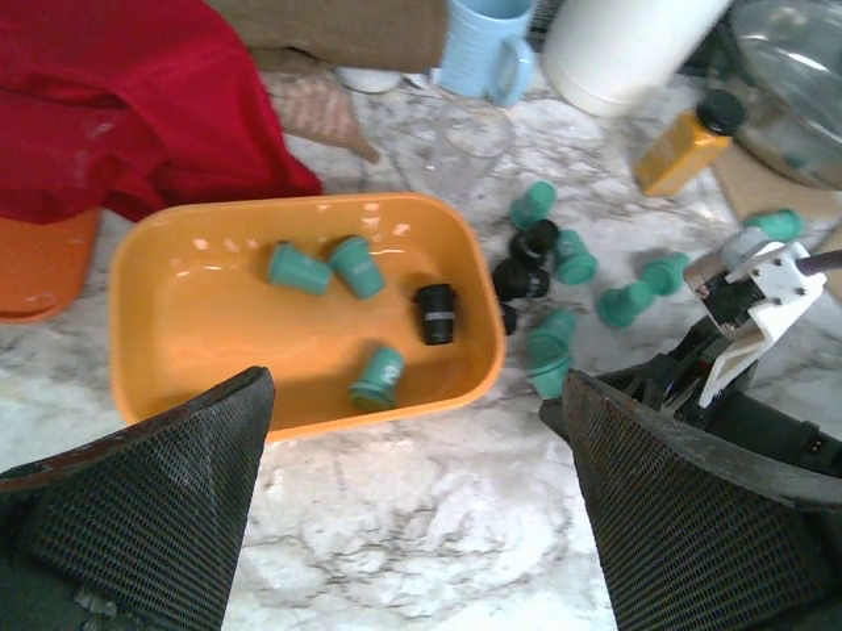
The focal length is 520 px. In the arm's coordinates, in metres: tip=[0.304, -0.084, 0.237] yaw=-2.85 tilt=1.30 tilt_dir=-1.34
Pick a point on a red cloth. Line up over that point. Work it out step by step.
Red cloth: pixel (136, 111)
Going straight down, the gripper lands at: (337, 475)
Gap right in the image: about -0.152 m
Gap up in the image: about 0.216 m
Image right, in the arm's axes = (cos(yaw), sin(yaw)) = (cos(-2.85), sin(-2.85)) = (-0.958, -0.287)
Image up, in the arm's axes = (-sin(yaw), cos(yaw)) = (0.287, -0.958)
Move = gap right * image right + gap up * image up = -0.152 * (-0.958, -0.287) + 0.216 * (0.287, -0.958) = (0.208, -0.163) m
Goal = tip + move = (0.304, -0.084) + (0.208, -0.163) = (0.512, -0.247) m
Length of the move = sqrt(0.208^2 + (-0.163)^2) = 0.264 m
Lined up already (within 0.02 m)? 0.264 >= 0.02, so no
